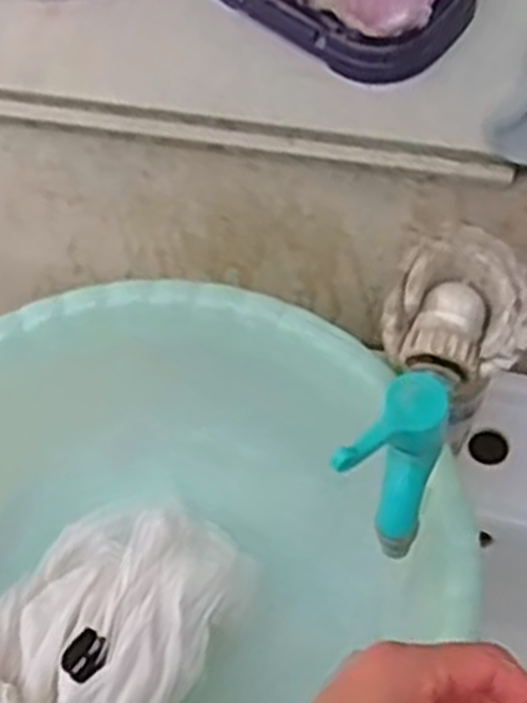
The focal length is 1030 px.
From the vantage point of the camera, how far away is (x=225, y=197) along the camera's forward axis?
2.043 feet

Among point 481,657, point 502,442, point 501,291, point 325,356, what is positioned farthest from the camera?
point 502,442

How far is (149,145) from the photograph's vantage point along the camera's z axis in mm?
588

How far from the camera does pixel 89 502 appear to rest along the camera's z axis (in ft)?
2.161

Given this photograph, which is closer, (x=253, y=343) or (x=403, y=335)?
(x=403, y=335)

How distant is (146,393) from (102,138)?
154 mm

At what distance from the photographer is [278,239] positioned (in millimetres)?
643

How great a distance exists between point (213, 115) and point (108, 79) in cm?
6.0

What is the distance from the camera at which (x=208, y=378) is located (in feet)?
2.088

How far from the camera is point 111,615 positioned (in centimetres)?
56.5

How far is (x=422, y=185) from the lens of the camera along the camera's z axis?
0.560 m

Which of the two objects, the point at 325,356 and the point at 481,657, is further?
the point at 325,356

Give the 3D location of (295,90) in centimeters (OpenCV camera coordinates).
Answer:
(1.7, -13.6, 56.6)

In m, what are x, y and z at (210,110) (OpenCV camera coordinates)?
(-0.028, -0.125, 0.561)

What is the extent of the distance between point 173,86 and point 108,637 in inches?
11.66

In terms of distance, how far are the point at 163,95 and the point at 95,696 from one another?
12.61 inches

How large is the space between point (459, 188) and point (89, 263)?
0.268 metres

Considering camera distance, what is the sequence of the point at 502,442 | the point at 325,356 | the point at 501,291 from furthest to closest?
1. the point at 502,442
2. the point at 325,356
3. the point at 501,291

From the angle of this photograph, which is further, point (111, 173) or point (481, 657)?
point (111, 173)

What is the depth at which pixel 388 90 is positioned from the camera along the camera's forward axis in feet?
1.859

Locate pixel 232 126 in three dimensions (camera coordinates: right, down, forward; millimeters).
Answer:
(-16, -116, 559)

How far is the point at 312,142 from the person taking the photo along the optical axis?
553 mm

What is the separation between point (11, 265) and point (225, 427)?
0.208m
